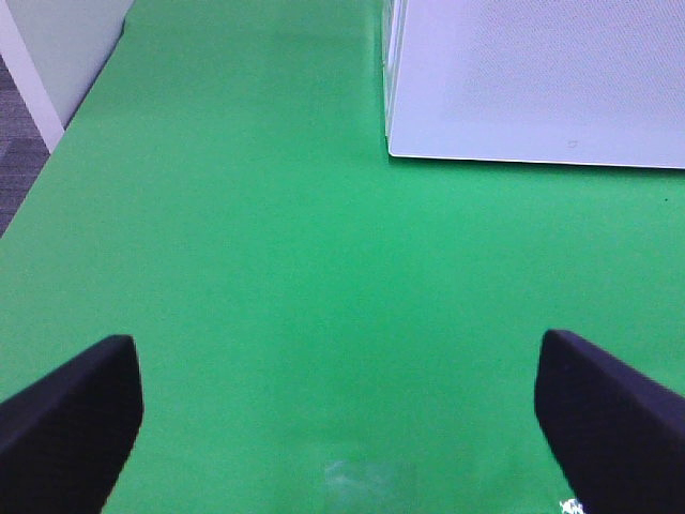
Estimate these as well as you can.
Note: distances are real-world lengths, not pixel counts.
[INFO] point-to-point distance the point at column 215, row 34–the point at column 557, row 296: 0.547 m
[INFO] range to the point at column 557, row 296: 0.436 m
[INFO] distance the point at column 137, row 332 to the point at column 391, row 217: 0.238 m
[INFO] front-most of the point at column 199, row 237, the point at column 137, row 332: The point at column 137, row 332
